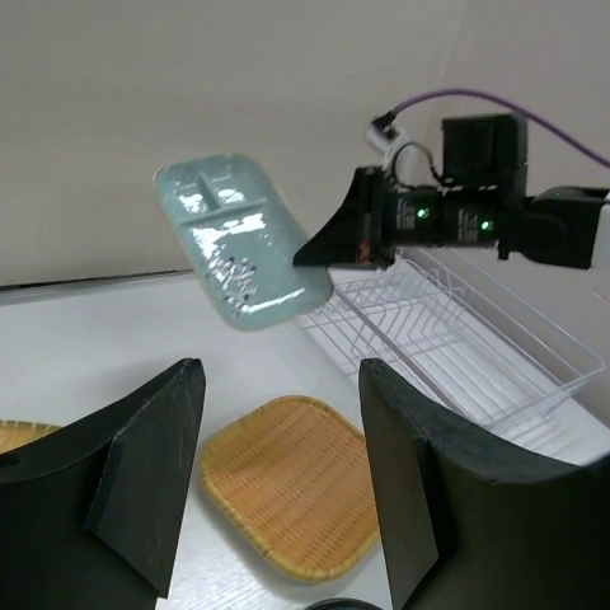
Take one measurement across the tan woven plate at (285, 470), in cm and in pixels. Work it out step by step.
Physical size ≈ 19.7 cm
Edges: (242, 419), (365, 552)
Size in pixels = √((365 - 242)² + (552 - 419)²) = 181 px
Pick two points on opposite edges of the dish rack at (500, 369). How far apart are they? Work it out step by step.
Physical size ≈ 41.2 cm
Edges: (349, 277), (546, 419)
Size in pixels = √((546 - 349)² + (419 - 277)²) = 243 px
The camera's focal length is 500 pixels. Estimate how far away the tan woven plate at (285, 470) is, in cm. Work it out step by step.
Depth = focal length · physical size / size in pixels = 500 · 19.7 / 181 = 54.4 cm
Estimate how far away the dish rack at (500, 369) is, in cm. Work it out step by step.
Depth = focal length · physical size / size in pixels = 500 · 41.2 / 243 = 84.8 cm
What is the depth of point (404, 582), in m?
0.09
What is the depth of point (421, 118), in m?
0.96
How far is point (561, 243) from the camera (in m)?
0.41
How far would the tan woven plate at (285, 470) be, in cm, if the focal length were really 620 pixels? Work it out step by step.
Depth = focal length · physical size / size in pixels = 620 · 19.7 / 181 = 67.5 cm
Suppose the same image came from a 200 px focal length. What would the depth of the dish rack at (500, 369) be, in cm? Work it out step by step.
Depth = focal length · physical size / size in pixels = 200 · 41.2 / 243 = 33.9 cm
